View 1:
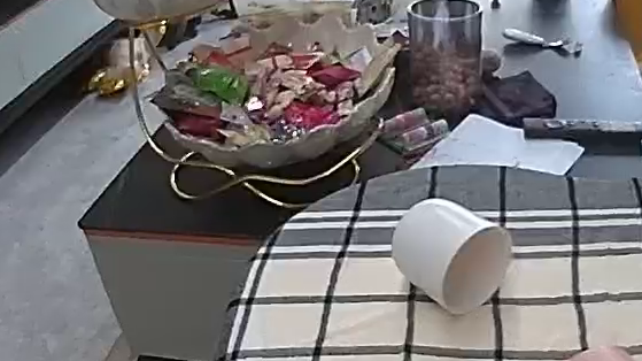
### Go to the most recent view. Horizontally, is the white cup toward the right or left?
right

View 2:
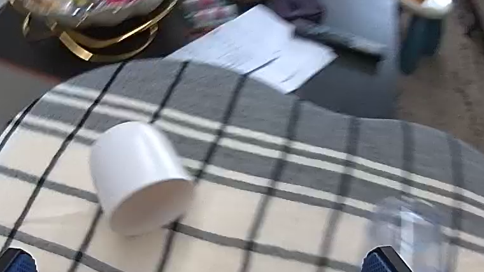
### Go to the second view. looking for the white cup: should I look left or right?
left

